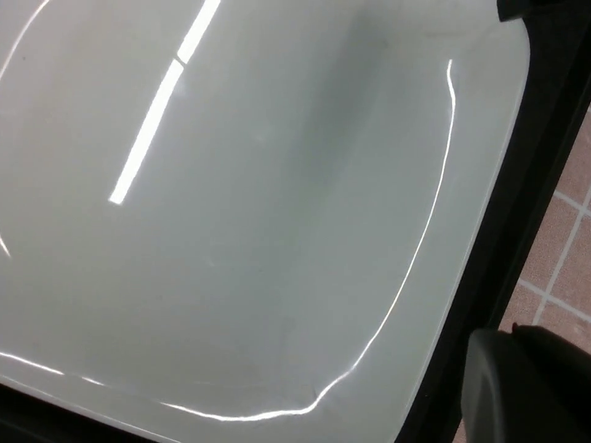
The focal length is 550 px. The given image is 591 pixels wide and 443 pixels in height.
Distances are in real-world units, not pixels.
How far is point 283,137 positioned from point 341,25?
2.33 inches

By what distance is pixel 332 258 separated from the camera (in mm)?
253

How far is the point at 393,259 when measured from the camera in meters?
0.257

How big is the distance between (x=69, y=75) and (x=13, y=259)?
0.268ft

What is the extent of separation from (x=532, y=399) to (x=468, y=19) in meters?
0.210

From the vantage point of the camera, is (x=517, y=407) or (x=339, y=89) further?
(x=339, y=89)

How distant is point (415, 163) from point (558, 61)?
9.4cm

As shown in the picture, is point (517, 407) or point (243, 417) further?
point (243, 417)

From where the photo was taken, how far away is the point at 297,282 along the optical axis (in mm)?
250

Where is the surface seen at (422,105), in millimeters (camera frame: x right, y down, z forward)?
(59, -55, 262)

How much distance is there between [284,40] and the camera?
25.4 centimetres

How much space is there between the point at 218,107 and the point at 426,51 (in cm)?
10.1

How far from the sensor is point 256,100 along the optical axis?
9.91 inches

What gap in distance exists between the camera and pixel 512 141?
0.892 feet

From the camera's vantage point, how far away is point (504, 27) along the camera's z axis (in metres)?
0.257

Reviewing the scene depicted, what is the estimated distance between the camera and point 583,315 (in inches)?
10.88

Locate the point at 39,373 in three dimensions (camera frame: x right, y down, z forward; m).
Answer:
(-0.106, 0.063, 0.231)

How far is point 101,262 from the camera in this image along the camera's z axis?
0.785 ft

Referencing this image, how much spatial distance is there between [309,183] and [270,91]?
0.045m

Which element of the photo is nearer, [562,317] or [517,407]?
[517,407]

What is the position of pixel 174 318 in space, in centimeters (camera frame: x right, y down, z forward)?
(-5.3, 4.2, 24.2)
